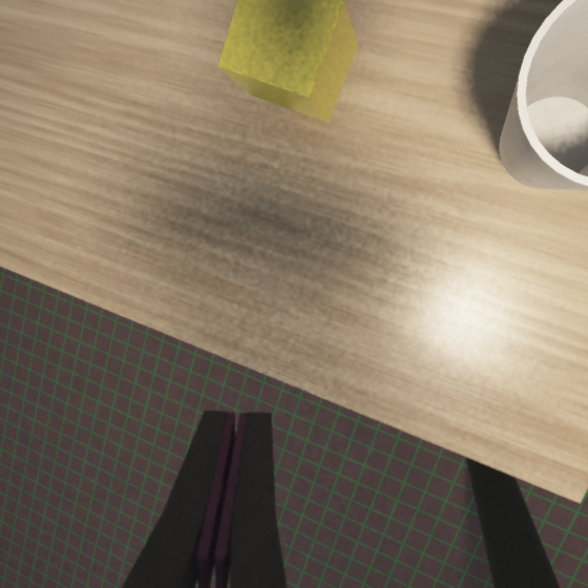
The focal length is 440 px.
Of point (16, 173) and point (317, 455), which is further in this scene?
point (317, 455)

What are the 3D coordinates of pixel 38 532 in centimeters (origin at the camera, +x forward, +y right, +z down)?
(146.4, -85.7, 80.0)

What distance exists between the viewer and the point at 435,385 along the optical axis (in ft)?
1.00

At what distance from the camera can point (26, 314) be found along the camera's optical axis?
1.36 meters

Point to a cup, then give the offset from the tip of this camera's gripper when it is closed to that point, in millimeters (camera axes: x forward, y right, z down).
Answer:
[551, 105], offset (156, 169, -146)

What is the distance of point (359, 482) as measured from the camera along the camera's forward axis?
113.4cm

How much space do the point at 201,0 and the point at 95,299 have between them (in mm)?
248

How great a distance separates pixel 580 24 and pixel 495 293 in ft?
0.51

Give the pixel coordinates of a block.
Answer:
[291,53]

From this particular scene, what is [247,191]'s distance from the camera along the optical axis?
32.5 cm

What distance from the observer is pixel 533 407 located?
0.954ft

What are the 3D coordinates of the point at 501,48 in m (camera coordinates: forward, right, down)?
(0.270, 0.128, -0.151)

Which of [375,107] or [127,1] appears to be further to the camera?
[127,1]

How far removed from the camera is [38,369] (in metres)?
1.38

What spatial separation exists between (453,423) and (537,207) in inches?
6.08

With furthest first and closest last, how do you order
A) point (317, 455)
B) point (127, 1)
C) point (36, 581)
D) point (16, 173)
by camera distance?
point (36, 581) > point (317, 455) > point (16, 173) > point (127, 1)

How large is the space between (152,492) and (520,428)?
1.28m

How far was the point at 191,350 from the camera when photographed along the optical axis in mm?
1218

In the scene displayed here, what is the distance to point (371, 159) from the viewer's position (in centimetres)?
29.9
